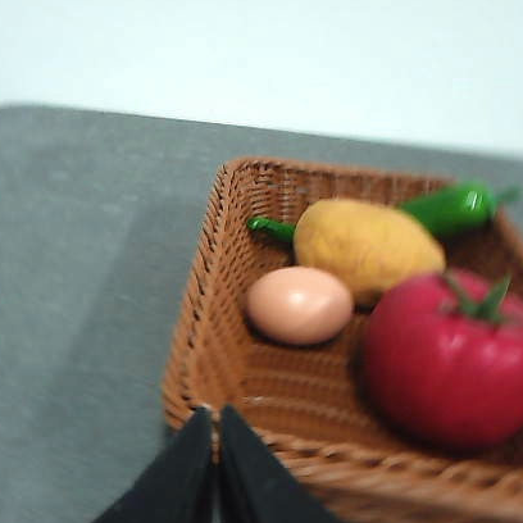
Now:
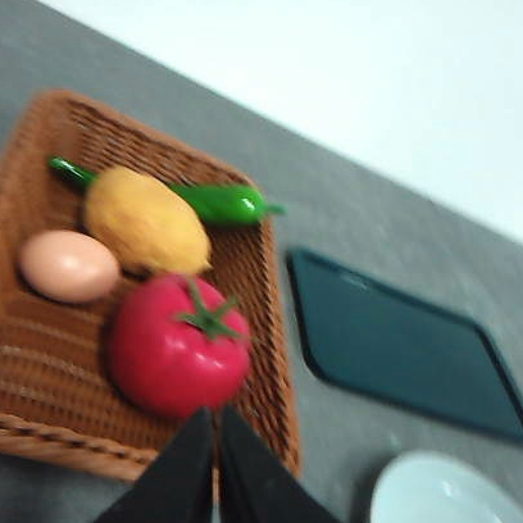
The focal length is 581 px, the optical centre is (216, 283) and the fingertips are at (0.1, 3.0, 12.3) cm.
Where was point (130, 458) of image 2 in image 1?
[442, 475]
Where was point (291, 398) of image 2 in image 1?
out of view
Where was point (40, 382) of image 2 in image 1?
[300, 428]
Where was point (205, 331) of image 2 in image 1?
[484, 318]
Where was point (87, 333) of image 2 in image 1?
[336, 375]
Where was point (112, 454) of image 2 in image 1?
[417, 472]
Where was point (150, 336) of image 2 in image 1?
[418, 339]
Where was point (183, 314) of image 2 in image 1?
[452, 306]
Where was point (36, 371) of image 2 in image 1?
[293, 418]
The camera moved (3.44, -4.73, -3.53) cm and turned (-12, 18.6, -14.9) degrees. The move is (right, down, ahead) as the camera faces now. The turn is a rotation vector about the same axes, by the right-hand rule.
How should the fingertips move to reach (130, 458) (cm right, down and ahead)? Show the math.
Same point in image 1: (442, 475)
Lens distortion: small
With the camera's turn undone = (442, 475) rotated by (12, -18.6, 14.9) degrees = (203, 363)
Parallax in y = 363 - 458 = -95 px
Pixels from centre = 363 - 283 = 80 px
Depth = (focal length * move down - pixels from centre * move ahead) / parallax = (581 * (-4.73) - 80 * (-3.53)) / (-95) = (-2748.13 - (-282.4)) / (-95) = -2465.73 / (-95) = 26.0 cm
Right of the camera = (x - centre x) * depth / focal length = (130 - 216) * 26.0 / 581 = -3.8 cm
Down from the camera = (y - centre y) * depth / focal length = (458 - 283) * 26.0 / 581 = 7.8 cm
From the fingertips = (right, down, depth) - fingertips = (-3.8, 7.8, 26.0) - (0.1, 3.0, 12.3) = (-3.9, 4.8, 13.7) cm
Is that point where the fingertips would close? no
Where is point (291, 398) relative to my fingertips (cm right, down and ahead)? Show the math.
Same point in image 1: out of view, so can't triangulate
Depth by eye ~ 33.2 cm
Right of the camera = (x - centre x) * depth / focal length = (291 - 216) * 33.2 / 581 = 4.3 cm
Down from the camera = (y - centre y) * depth / focal length = (398 - 283) * 33.2 / 581 = 6.6 cm
From the fingertips = (right, down, depth) - fingertips = (4.3, 6.6, 33.2) - (0.1, 3.0, 12.3) = (4.2, 3.6, 20.9) cm
Is that point where the fingertips would close? no
